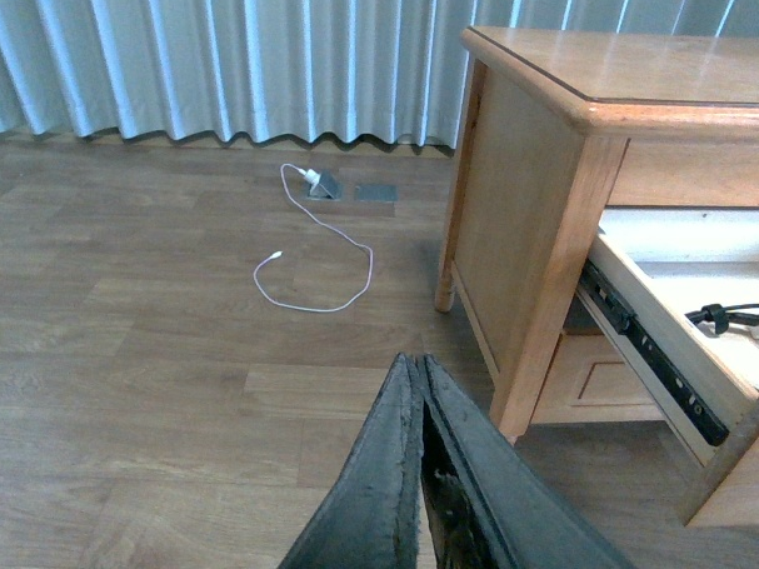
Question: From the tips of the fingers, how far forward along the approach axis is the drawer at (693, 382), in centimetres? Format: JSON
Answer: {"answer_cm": 18.9}

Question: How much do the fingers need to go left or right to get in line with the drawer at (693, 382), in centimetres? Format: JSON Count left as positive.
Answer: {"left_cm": -22.9}

